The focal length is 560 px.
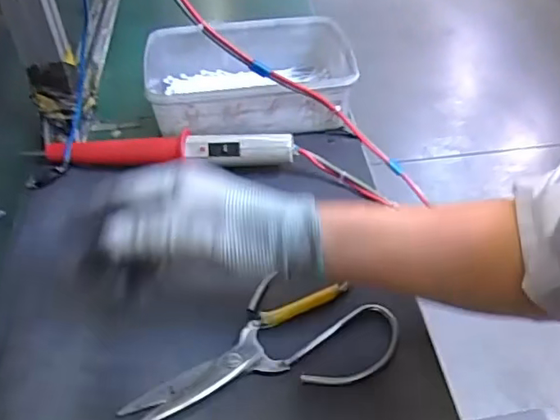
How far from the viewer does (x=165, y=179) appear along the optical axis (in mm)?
374

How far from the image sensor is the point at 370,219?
37.0cm

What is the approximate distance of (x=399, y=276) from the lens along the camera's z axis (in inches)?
14.72

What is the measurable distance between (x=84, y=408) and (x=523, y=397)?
1.00m

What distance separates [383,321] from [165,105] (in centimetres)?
30.1

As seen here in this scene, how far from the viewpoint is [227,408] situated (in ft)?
1.25

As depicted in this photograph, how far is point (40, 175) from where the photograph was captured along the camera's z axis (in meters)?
0.55

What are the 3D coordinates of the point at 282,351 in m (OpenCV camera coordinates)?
(0.002, 0.104, 0.410)

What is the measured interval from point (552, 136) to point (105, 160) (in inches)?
67.80

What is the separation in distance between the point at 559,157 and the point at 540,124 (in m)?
0.19

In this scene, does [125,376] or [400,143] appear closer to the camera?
[125,376]

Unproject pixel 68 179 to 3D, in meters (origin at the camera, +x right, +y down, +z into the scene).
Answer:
(-0.208, -0.030, 0.550)

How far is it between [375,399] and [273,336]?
87 mm

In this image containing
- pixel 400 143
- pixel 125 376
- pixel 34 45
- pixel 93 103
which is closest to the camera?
pixel 125 376

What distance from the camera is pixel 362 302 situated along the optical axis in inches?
17.26

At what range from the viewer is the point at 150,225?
351mm

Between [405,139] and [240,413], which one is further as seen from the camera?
[405,139]

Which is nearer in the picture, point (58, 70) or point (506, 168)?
point (58, 70)

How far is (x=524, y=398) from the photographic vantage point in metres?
1.13

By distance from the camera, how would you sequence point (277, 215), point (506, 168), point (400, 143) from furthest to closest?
point (400, 143) > point (506, 168) > point (277, 215)

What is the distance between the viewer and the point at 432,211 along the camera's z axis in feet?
1.24

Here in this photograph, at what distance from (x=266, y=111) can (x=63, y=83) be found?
21.3cm

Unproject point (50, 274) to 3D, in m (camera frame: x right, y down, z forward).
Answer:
(-0.189, 0.053, 0.459)
